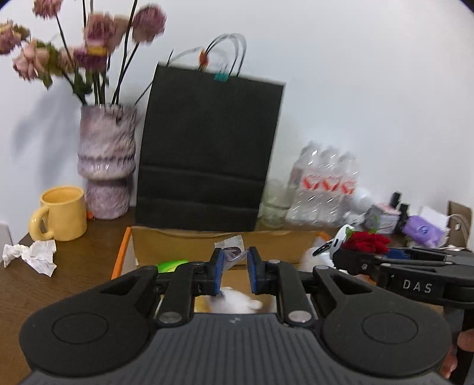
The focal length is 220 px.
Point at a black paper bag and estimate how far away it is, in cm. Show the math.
Position in the image: (207, 147)
Edge pixels: (141, 142), (269, 165)
Size in pixels = sqrt((269 - 141)**2 + (165 - 142)**2) = 130 px
Real size ~ 24.8 cm
Distance = focal length * real size / size in pixels = 220 * 24.8 / 130 = 42.0 cm
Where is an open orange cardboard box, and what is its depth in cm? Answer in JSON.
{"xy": [121, 255], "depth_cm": 22.4}
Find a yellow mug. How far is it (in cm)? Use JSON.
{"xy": [60, 213], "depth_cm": 29.1}
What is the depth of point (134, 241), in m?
0.294
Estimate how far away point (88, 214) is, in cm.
39.8
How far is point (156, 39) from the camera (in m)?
0.391
